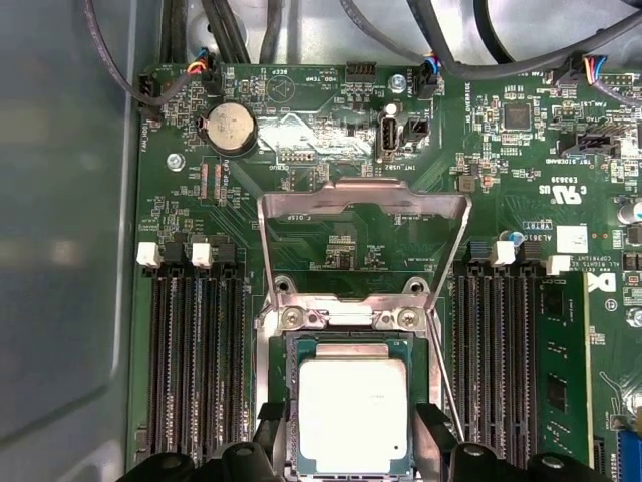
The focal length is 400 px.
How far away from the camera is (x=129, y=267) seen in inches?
6.44

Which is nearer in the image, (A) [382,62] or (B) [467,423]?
(B) [467,423]

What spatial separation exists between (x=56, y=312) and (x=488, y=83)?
0.611 feet

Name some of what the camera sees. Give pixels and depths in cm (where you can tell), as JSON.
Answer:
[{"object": "coin battery", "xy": [229, 127], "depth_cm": 16.4}, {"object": "cpu cover", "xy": [366, 190]}, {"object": "thin locking lever", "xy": [448, 386], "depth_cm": 15.2}]

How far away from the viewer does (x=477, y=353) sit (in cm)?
16.2

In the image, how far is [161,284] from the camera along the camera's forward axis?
0.161 meters

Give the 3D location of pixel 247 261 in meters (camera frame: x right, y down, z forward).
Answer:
(-0.030, 0.006, 0.166)

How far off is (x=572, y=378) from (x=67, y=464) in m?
0.173

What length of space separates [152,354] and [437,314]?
11.8 centimetres

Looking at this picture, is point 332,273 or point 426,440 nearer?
point 426,440

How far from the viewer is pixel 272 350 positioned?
162 millimetres

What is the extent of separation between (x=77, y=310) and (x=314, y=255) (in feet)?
0.289

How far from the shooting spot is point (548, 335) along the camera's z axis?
152 millimetres

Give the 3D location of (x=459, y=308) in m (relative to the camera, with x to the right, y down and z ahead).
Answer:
(0.057, 0.025, 0.162)

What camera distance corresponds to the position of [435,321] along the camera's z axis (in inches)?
6.43

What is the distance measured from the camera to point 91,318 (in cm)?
14.1

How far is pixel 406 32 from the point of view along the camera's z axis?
187 mm

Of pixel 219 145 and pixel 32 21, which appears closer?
pixel 32 21
